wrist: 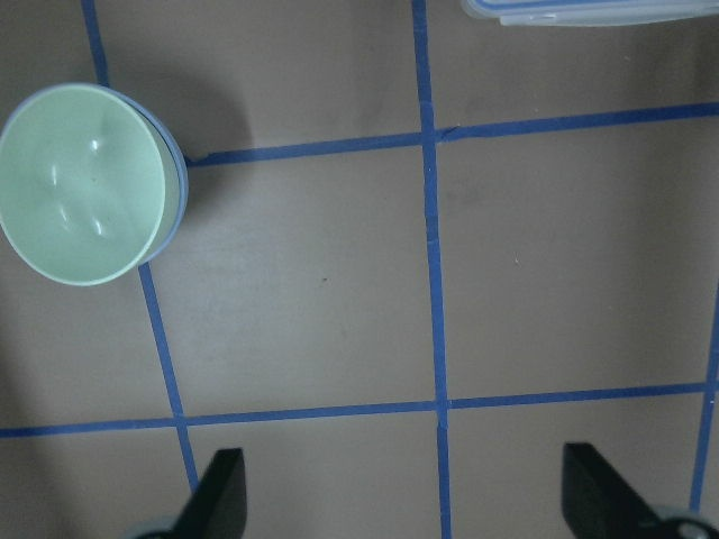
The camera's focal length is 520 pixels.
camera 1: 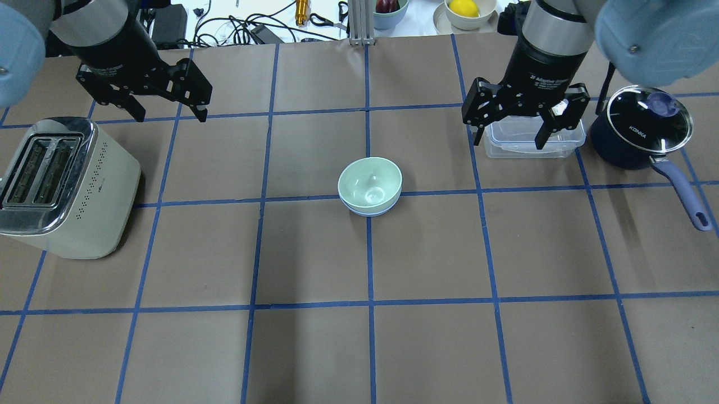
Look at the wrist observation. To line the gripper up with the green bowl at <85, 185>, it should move 23.0 cm left and 9.5 cm up.
